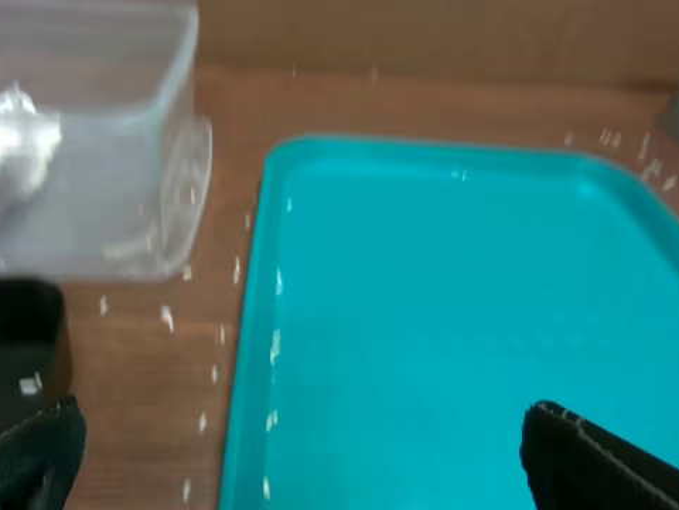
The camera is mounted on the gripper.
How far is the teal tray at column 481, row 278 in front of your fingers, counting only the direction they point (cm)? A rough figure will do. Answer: Ignoring sideways offset, the teal tray at column 481, row 278 is ahead of the fingertips along the gripper's pointing direction by 19 centimeters.
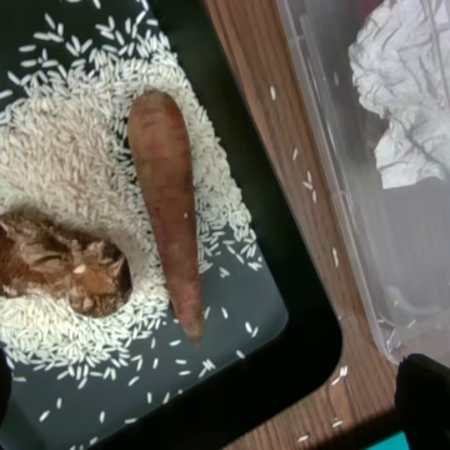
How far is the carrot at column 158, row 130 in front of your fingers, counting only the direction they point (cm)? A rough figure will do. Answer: Ignoring sideways offset, the carrot at column 158, row 130 is ahead of the fingertips along the gripper's pointing direction by 10 centimeters.
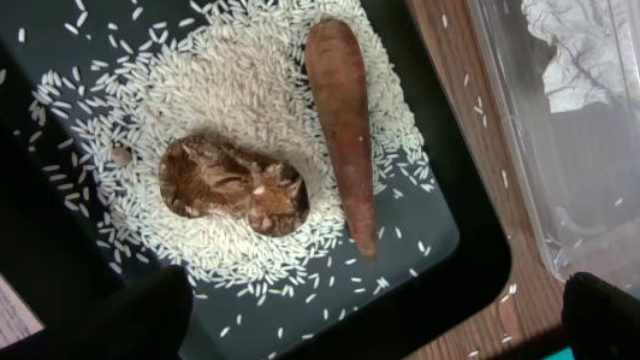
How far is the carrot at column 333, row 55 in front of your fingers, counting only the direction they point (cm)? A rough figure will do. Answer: Ignoring sideways offset, the carrot at column 333, row 55 is ahead of the fingertips along the gripper's pointing direction by 10 centimeters.
